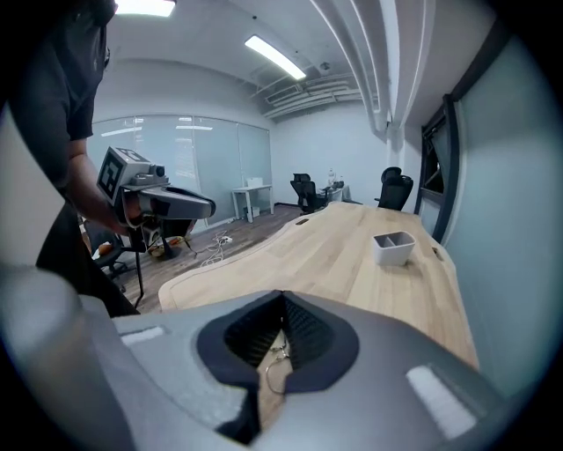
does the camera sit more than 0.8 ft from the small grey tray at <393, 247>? yes
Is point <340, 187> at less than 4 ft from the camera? no
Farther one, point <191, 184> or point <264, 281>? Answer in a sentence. Of the two, point <191, 184> and point <264, 281>, the farther is point <191, 184>.
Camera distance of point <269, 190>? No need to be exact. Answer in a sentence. The depth of point <269, 190> is 11 ft.
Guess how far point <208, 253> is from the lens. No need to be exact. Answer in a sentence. As far as I can tell, point <208, 253> is 6 ft from the camera.
